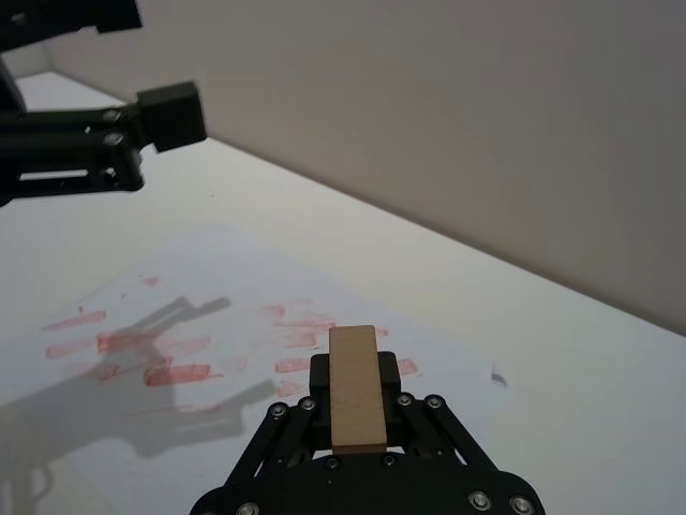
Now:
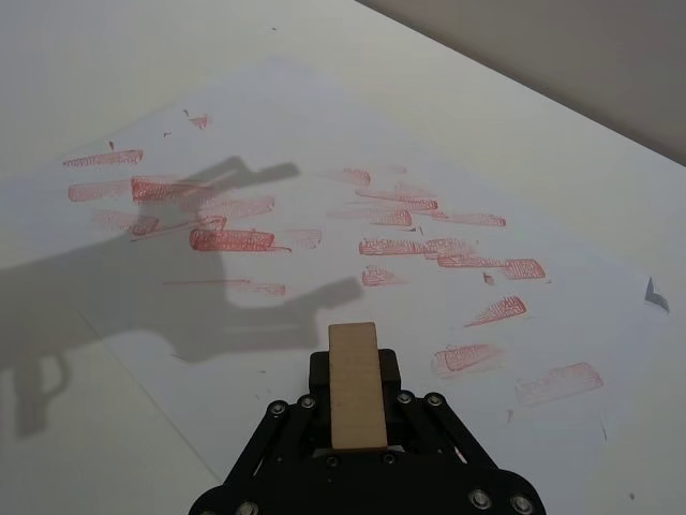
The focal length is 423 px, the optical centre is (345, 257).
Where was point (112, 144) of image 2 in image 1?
[81, 308]
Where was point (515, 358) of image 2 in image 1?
hidden
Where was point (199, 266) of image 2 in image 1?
[152, 398]
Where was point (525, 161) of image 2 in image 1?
[401, 283]
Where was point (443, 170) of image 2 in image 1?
[338, 298]
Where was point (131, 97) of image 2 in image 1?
[96, 269]
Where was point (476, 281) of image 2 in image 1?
hidden
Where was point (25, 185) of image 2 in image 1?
[9, 350]
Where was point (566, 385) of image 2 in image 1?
hidden
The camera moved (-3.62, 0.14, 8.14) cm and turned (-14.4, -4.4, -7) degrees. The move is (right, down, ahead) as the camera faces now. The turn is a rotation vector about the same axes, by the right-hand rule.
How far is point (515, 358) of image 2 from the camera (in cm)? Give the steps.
Match in image 1: hidden, so can't triangulate
Depth by eye ~ 19.5 cm
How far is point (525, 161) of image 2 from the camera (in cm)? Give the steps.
Match in image 1: (401, 283)
Lens distortion: small
Corrected for the turn = (401, 283) rotated by (14.4, 4.4, 7) degrees = (439, 184)
Shift in x = 439 - 525 = -86 px
Pixels from centre = 439 - 345 = 94 px
Depth = (focal length * move right - pixels from centre * move ahead) / shift = (423 * (-3.62) - 94 * 8.14) / (-86) = (-1531.26 - 765.16) / (-86) = -2296.42 / (-86) = 26.7 cm
